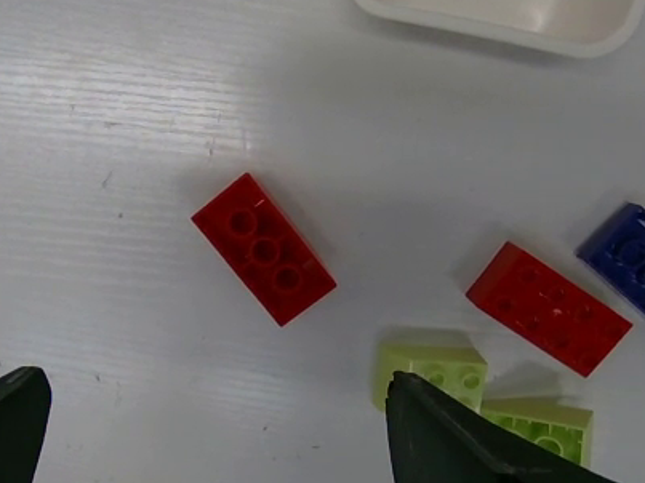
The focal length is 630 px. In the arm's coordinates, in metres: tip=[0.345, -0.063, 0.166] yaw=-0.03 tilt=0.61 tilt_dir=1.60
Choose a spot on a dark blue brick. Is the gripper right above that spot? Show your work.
Dark blue brick: pixel (636, 253)
Where the gripper would land: (232, 272)
Offset right in the image ≈ 0.178 m
Offset up in the image ≈ 0.009 m
Image right, in the arm's axes = (cos(yaw), sin(yaw)) = (cos(-0.03), sin(-0.03)) = (1.000, -0.030)
Image up, in the arm's axes = (-sin(yaw), cos(yaw)) = (0.030, 1.000)
Move = offset right × image right + offset up × image up = 0.178 × (1.000, -0.030) + 0.009 × (0.030, 1.000) = (0.178, 0.004) m
Goal = tip + move = (0.345, -0.063) + (0.178, 0.004) = (0.523, -0.059) m
Length of the move = √(0.178² + 0.004²) = 0.178 m
Lined up (within 0.02 m)? 0.178 ≥ 0.02, so no
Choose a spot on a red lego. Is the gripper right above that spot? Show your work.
Red lego: pixel (240, 221)
Where the gripper would land: (232, 272)
Offset right in the image ≈ 0.003 m
Offset up in the image ≈ 0.022 m
Image right, in the arm's axes = (cos(yaw), sin(yaw)) = (cos(-0.03), sin(-0.03)) = (1.000, -0.030)
Image up, in the arm's axes = (-sin(yaw), cos(yaw)) = (0.030, 1.000)
Move = offset right × image right + offset up × image up = 0.003 × (1.000, -0.030) + 0.022 × (0.030, 1.000) = (0.004, 0.022) m
Goal = tip + move = (0.345, -0.063) + (0.004, 0.022) = (0.349, -0.041) m
Length of the move = √(0.004² + 0.022²) = 0.022 m
Lined up (within 0.02 m)? 0.022 ≥ 0.02, so no
